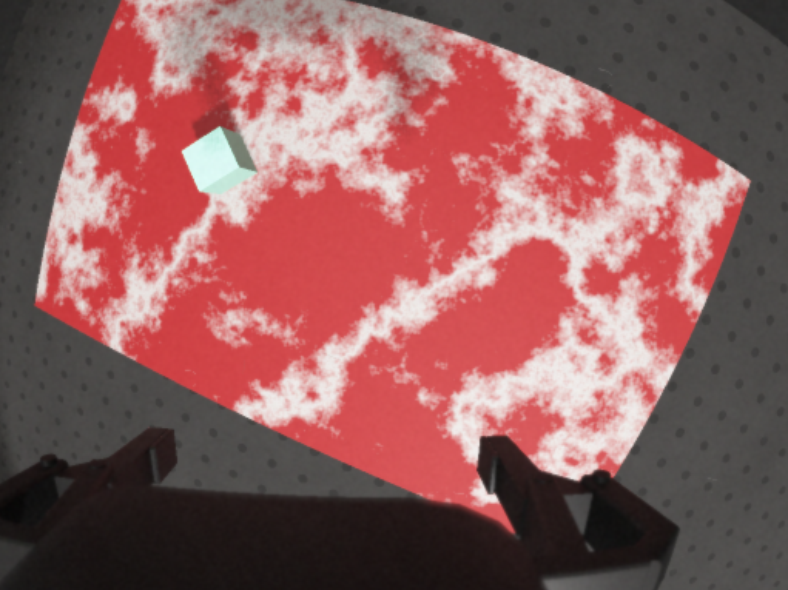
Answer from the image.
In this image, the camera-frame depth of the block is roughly 25.7 centimeters.
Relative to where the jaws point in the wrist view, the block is 10.9 centimeters up.
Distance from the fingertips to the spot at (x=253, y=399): 19.1 centimeters.
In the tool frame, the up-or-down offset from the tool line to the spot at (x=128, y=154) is 12.9 centimeters up.
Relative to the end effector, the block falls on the left.
